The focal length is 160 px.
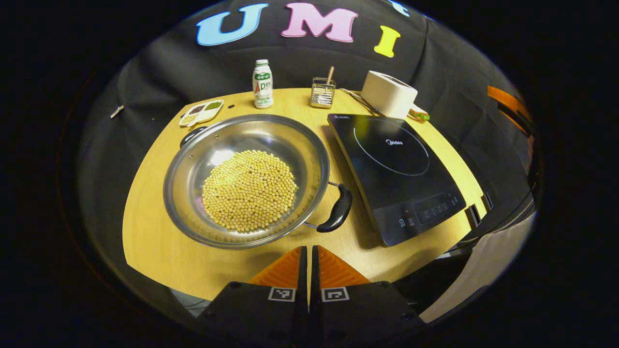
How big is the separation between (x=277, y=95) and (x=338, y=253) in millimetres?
628

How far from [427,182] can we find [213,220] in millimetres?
402

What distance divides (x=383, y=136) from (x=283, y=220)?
0.298 m

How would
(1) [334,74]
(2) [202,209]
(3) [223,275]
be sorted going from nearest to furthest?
(3) [223,275]
(2) [202,209]
(1) [334,74]

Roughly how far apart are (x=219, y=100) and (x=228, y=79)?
19.3 centimetres

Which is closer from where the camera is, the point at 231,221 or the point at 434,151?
the point at 231,221

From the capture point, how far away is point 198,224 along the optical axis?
178 millimetres

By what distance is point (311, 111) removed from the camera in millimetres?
463

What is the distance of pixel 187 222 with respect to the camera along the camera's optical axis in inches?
6.32

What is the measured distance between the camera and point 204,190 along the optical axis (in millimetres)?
238

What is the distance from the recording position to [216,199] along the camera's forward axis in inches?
9.24

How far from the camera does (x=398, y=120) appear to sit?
0.380 meters

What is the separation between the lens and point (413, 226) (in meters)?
0.194

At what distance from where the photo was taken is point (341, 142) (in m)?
0.300

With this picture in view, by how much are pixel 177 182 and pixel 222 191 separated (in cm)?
9.0

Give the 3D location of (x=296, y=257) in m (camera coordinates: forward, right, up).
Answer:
(0.113, -0.011, -0.077)

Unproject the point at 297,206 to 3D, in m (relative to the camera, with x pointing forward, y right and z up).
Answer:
(0.239, -0.019, -0.052)

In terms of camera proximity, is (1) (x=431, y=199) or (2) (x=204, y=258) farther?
(1) (x=431, y=199)

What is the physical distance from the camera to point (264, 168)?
0.948 feet

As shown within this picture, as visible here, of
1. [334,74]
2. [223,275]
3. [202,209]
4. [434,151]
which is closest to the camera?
[223,275]

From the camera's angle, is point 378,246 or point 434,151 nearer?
point 378,246

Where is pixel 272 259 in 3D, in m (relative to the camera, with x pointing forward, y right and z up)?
(0.198, -0.055, -0.142)

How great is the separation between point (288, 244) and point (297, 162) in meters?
0.167
